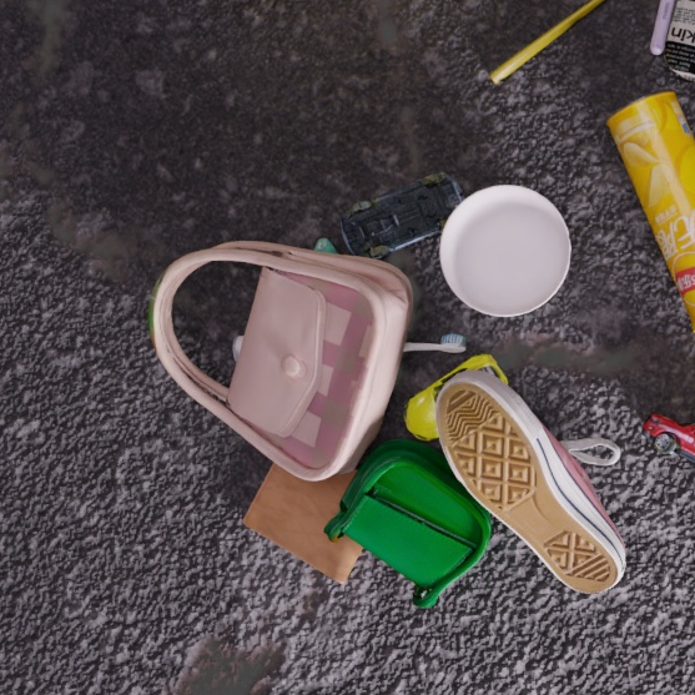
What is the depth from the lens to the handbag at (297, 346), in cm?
103.5
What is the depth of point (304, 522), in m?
1.065
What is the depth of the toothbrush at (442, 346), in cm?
108.0
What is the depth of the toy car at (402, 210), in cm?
108.1
